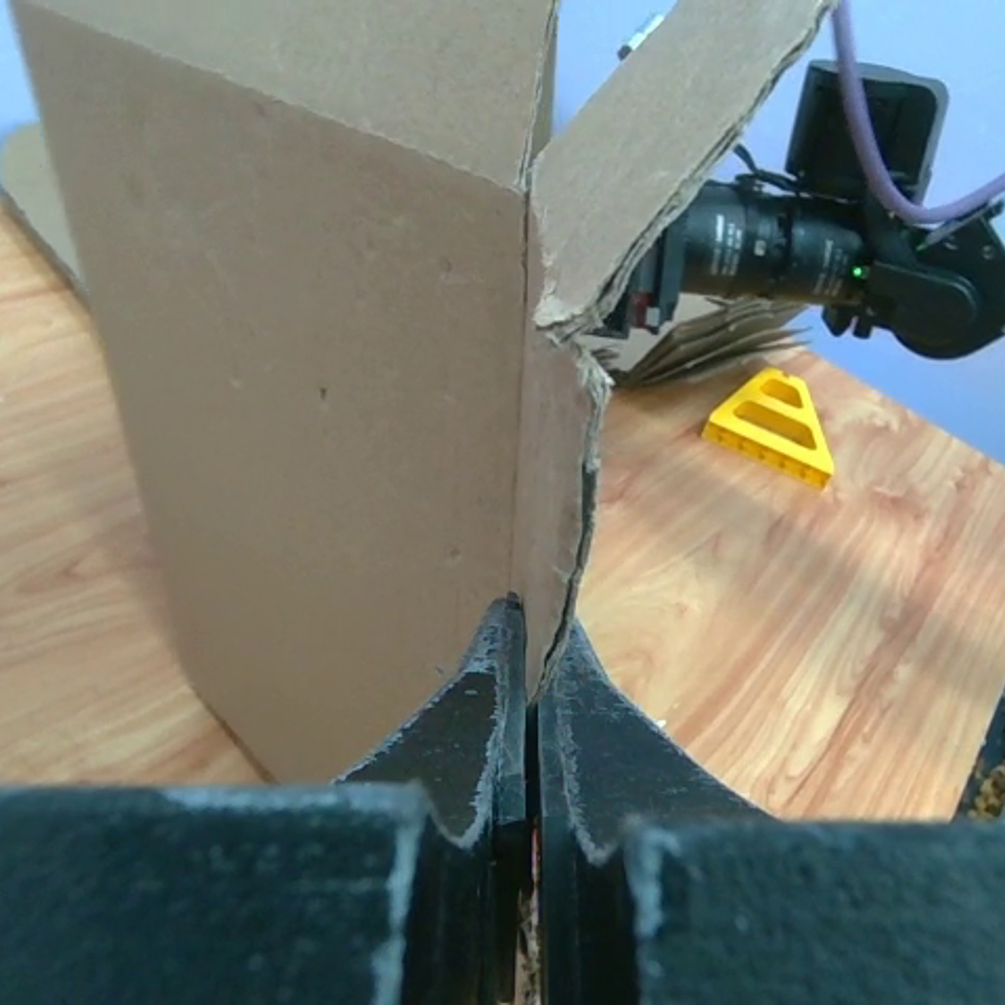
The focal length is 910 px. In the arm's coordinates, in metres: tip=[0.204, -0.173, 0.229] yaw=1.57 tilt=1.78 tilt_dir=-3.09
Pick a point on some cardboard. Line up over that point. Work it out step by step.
Cardboard: pixel (350, 262)
Going straight down, the gripper lands at: (533, 617)
Error right in the picture ≈ -0.042 m
Error up in the picture ≈ 0.044 m
Picture right, in the arm's axes = (cos(yaw), sin(yaw)) = (cos(1.57), sin(1.57)) = (0.001, 1.000)
Picture up, in the arm's axes = (-sin(yaw), cos(yaw)) = (-1.000, 0.001)
Move = error right * picture right + error up * picture up = -0.042 * (0.001, 1.000) + 0.044 * (-1.000, 0.001) = (-0.044, -0.042) m
New position = tip + move = (0.204, -0.173) + (-0.044, -0.042) = (0.160, -0.215) m
Distance to move = sqrt((-0.044)^2 + (-0.042)^2) = 0.061 m
Already lined up (within 0.02 m)? 0.061 >= 0.02, so no
